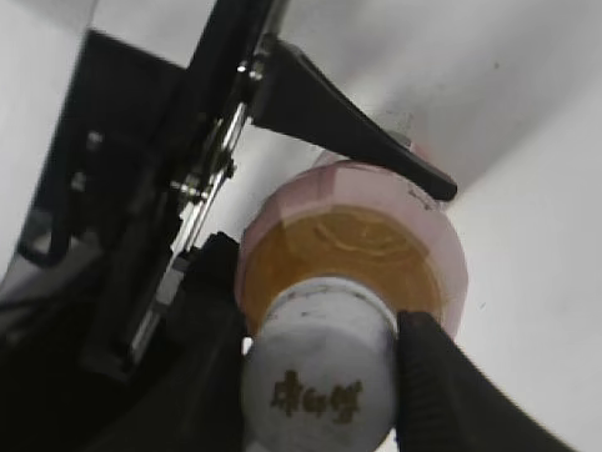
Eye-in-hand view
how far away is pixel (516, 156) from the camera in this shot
About 11.8 inches

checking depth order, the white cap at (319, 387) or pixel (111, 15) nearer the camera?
The white cap at (319, 387)

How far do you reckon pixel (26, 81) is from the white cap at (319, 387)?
About 2.9 inches

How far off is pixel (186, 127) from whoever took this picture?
About 6.7 inches

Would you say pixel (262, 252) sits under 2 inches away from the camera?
Nope

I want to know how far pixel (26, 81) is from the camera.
About 4.4 inches

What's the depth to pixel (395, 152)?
About 7.5 inches

